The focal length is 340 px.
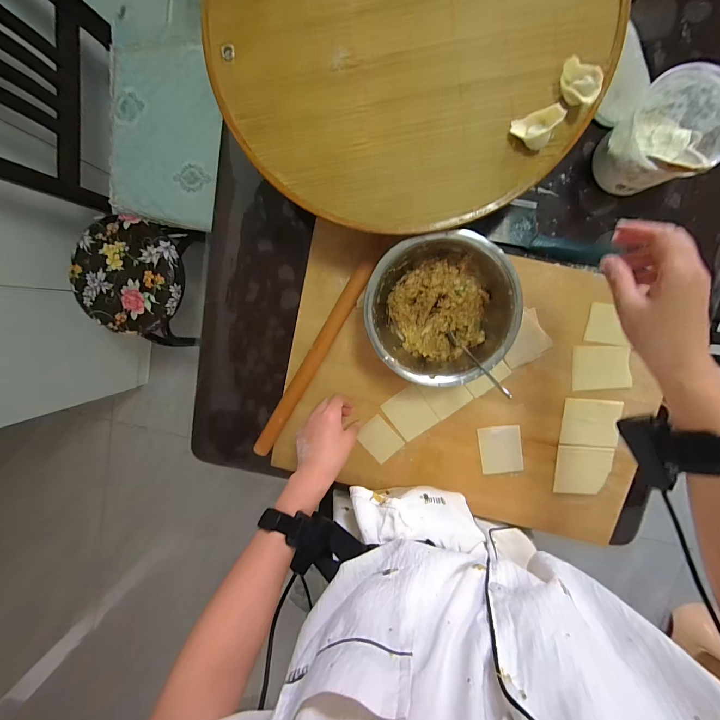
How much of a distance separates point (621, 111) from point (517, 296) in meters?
0.31

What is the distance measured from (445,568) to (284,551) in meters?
0.18

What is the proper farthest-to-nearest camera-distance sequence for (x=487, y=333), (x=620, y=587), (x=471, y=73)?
(x=620, y=587) → (x=487, y=333) → (x=471, y=73)

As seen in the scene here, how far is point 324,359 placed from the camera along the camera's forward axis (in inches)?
21.18

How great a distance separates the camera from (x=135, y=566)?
1911 millimetres

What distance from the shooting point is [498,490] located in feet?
1.80

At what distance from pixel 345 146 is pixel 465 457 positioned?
1.559 feet

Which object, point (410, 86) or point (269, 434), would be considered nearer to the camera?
point (410, 86)

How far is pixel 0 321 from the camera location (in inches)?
34.70

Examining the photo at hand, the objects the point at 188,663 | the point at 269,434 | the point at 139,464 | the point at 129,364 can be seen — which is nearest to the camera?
the point at 188,663

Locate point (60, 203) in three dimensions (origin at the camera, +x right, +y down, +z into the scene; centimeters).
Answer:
(-83.3, -43.5, 93.2)

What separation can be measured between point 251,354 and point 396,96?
0.41 m

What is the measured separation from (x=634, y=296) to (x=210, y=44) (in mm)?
525

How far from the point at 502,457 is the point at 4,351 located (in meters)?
1.25

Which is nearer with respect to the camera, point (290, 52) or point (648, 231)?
point (648, 231)

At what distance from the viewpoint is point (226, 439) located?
0.59m

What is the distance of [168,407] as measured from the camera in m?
1.59

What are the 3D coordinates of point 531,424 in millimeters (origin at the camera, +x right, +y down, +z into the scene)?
(271, 102, 529)

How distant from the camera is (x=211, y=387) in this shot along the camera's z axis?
1.915 feet

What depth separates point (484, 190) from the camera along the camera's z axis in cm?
38.5

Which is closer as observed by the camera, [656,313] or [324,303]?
[656,313]

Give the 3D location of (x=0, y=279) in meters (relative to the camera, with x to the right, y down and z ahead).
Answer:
(-0.922, -0.206, 0.860)

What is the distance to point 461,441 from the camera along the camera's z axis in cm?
54.4
